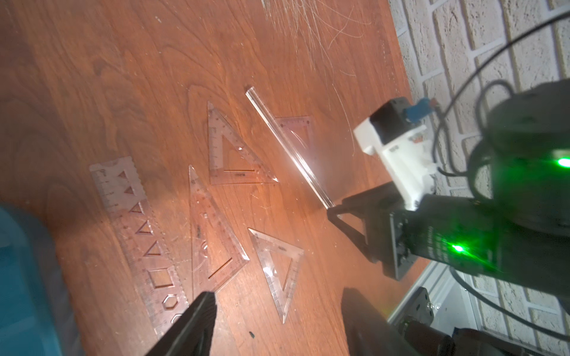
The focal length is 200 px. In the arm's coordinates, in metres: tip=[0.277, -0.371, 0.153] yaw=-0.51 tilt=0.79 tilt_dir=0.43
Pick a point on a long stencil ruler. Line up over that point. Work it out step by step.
Long stencil ruler: pixel (136, 234)
Spot straight below the gripper: (214, 248)
Gap right in the image ≈ -0.069 m
Gap up in the image ≈ 0.017 m
Image right, in the arm's axes = (cos(yaw), sin(yaw)) = (cos(-0.51), sin(-0.51)) = (0.873, -0.488)
Image up, in the arm's axes = (-sin(yaw), cos(yaw)) = (0.488, 0.873)
Move = gap right * image right + gap up * image up = -0.069 * (0.873, -0.488) + 0.017 * (0.488, 0.873) = (-0.052, 0.049) m
New position = tip + move = (0.277, -0.371) + (-0.052, 0.049) = (0.225, -0.322) m
Distance to move = sqrt((-0.052)^2 + 0.049^2) = 0.071 m
Lined up to begin with (within 0.02 m)? 0.071 >= 0.02, so no
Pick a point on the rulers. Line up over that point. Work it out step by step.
Rulers: pixel (213, 234)
Spot straight below the gripper: (214, 248)
Gap right in the image ≈ -0.003 m
Gap up in the image ≈ 0.013 m
Image right, in the arm's axes = (cos(yaw), sin(yaw)) = (cos(-0.51), sin(-0.51)) = (0.873, -0.488)
Image up, in the arm's axes = (-sin(yaw), cos(yaw)) = (0.488, 0.873)
Move = gap right * image right + gap up * image up = -0.003 * (0.873, -0.488) + 0.013 * (0.488, 0.873) = (0.004, 0.013) m
New position = tip + move = (0.277, -0.371) + (0.004, 0.013) = (0.281, -0.358) m
Distance to move = sqrt(0.004^2 + 0.013^2) = 0.014 m
Lined up to begin with (within 0.02 m)? 0.014 < 0.02, so yes
